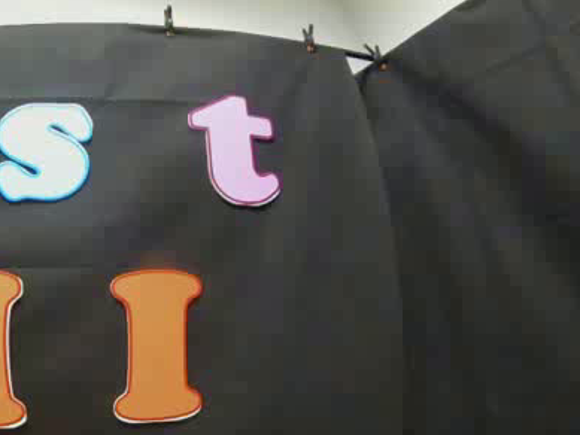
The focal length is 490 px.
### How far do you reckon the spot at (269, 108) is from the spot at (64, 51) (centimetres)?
Approx. 48.9 cm

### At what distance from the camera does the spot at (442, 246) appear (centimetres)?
Approx. 102.7 cm

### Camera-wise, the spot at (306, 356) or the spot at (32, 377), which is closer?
The spot at (32, 377)

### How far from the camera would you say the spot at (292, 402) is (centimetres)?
Approx. 87.4 cm

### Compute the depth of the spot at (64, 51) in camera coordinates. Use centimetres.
Approx. 93.3 cm

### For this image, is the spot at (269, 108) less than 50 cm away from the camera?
No

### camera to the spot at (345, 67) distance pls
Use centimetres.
Approx. 129.9 cm

